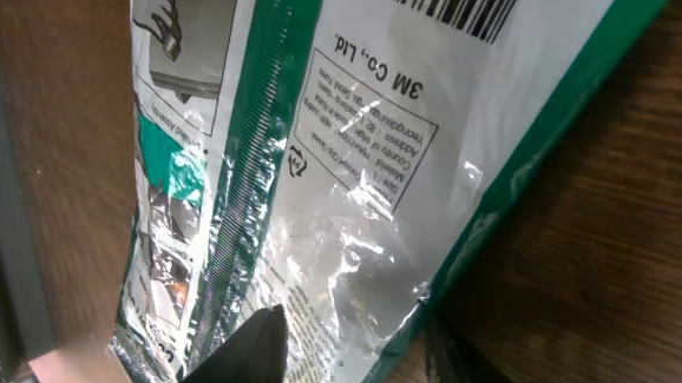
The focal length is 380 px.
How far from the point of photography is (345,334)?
0.102m

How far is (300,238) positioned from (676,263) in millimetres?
79

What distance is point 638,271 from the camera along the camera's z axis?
0.067m

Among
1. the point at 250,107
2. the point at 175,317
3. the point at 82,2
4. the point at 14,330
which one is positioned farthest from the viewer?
the point at 14,330

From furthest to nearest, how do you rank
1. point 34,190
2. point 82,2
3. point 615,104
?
1. point 34,190
2. point 82,2
3. point 615,104

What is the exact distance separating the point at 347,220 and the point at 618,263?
0.055m

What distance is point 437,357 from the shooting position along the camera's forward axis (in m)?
0.079

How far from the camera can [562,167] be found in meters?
0.072

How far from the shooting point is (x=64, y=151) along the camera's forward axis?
0.257 metres

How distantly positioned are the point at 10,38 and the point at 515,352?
0.368 m

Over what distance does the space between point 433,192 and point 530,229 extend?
0.074 ft

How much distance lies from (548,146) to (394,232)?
0.034m

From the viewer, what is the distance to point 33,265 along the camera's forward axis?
0.373 m

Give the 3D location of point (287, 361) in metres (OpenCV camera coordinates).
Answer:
(-0.017, 0.055, 0.123)

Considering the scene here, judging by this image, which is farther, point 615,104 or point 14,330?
point 14,330

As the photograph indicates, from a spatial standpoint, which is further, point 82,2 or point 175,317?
point 82,2

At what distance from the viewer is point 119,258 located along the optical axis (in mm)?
233

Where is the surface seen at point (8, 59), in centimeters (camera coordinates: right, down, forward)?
(-25.0, -10.0, 29.2)

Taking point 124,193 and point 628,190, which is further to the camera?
point 124,193

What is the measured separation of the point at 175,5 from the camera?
0.343ft

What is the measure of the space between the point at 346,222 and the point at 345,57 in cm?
3.7

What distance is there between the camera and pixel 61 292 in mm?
342

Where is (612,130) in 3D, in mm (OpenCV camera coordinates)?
(48, -11, 66)
